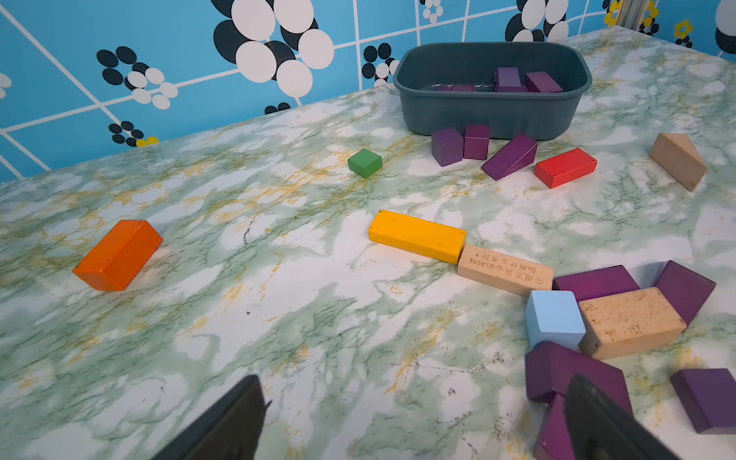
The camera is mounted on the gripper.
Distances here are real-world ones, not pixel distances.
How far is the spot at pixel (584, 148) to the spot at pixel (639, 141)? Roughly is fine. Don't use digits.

Seventy-one millimetres

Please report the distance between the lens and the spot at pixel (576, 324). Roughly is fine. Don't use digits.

One hundred ninety-four millimetres

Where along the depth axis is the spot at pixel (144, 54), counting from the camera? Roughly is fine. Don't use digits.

Four hundred forty-six millimetres

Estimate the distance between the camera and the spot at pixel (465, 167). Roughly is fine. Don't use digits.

Three hundred sixty-two millimetres

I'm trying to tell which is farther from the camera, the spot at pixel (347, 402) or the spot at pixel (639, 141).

The spot at pixel (639, 141)

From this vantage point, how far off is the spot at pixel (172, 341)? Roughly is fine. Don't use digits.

Two hundred seventy-nine millimetres

